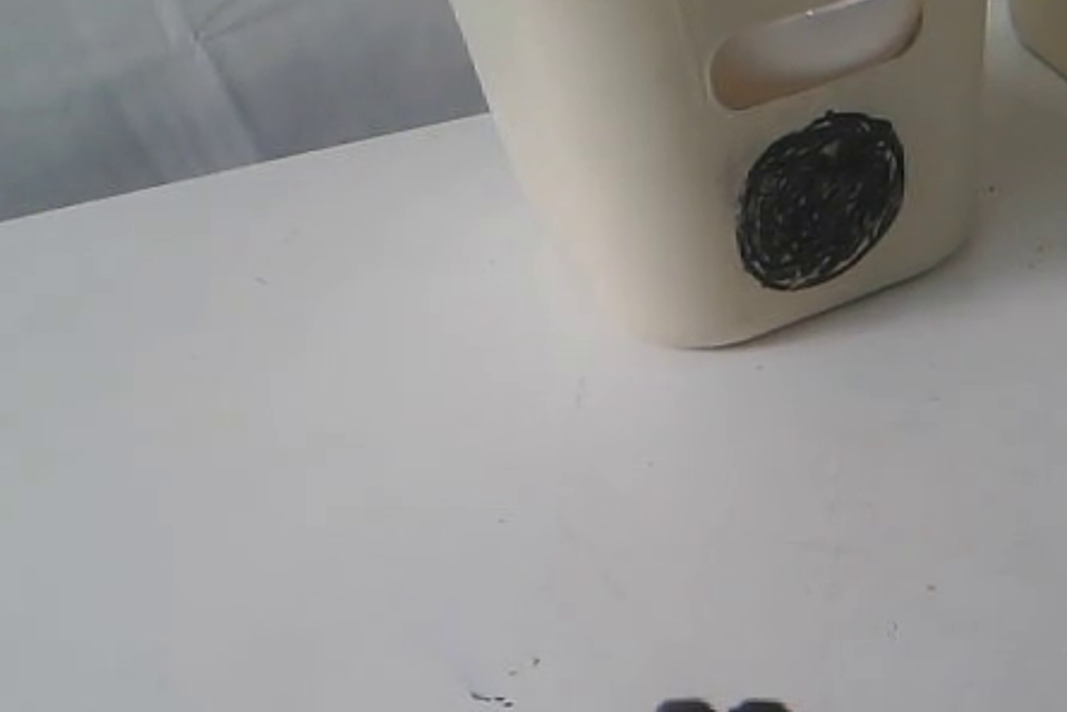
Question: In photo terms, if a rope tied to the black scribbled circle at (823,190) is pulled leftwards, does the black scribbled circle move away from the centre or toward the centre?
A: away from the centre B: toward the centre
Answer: B

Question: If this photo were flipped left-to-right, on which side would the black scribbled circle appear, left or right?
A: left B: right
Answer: A

